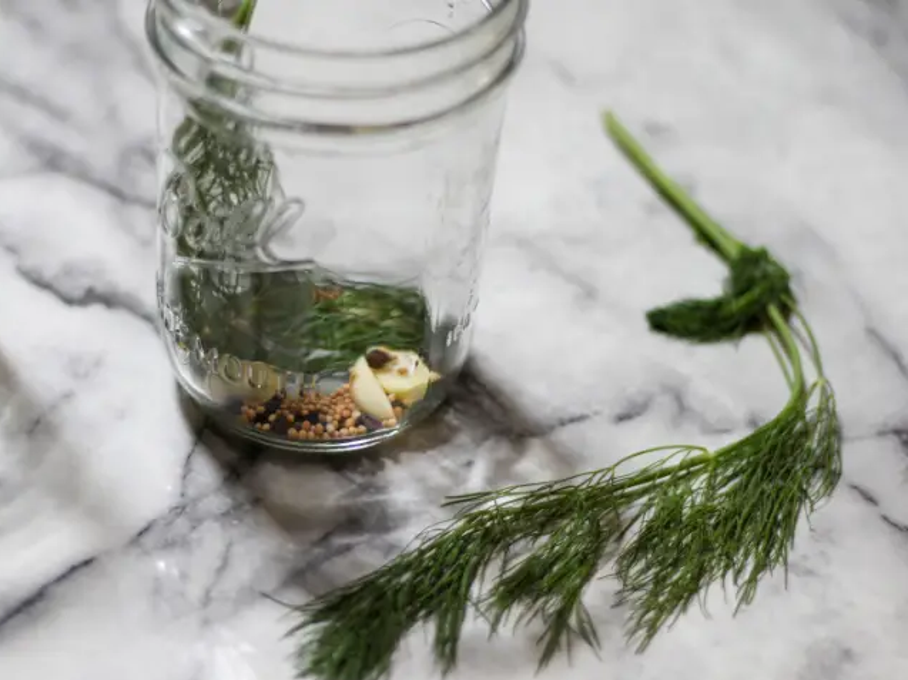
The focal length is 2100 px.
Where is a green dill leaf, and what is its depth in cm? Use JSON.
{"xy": [731, 304], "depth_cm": 57.7}
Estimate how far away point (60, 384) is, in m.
0.550
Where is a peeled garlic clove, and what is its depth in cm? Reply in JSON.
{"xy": [402, 374], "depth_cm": 52.9}
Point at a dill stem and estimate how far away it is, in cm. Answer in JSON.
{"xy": [673, 191], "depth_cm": 61.8}
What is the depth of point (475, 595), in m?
0.503
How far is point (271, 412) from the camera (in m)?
0.527
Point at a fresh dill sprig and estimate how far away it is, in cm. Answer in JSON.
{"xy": [612, 506], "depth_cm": 51.6}
